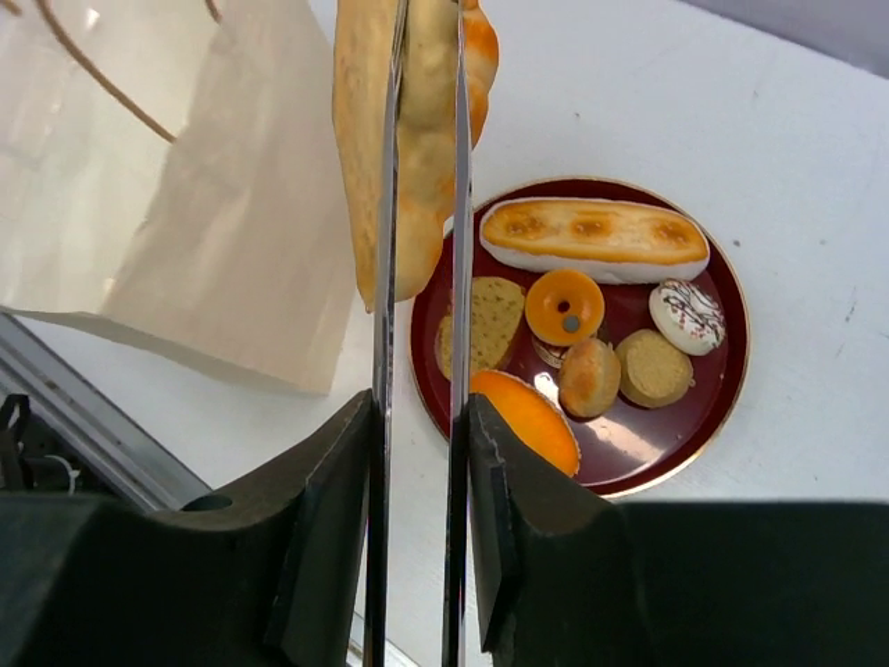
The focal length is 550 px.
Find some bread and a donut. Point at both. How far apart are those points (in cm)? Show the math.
Bread: at (616, 242), depth ≈ 48.0 cm
Donut: at (563, 305), depth ≈ 49.6 cm
Difference across the image ≈ 7.0 cm
Depth difference = 49.6 - 48.0 = 1.6 cm
Straight-line distance = sqrt(difference across the image^2 + depth difference^2) = sqrt(7.0^2 + 1.6^2) = 7.2 cm
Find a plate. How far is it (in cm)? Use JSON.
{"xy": [634, 445], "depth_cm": 48.1}
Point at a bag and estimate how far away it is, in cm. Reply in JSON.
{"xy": [199, 250], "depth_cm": 30.7}
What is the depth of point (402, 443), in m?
0.525
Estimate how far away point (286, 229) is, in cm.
39.0
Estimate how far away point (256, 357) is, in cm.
40.1
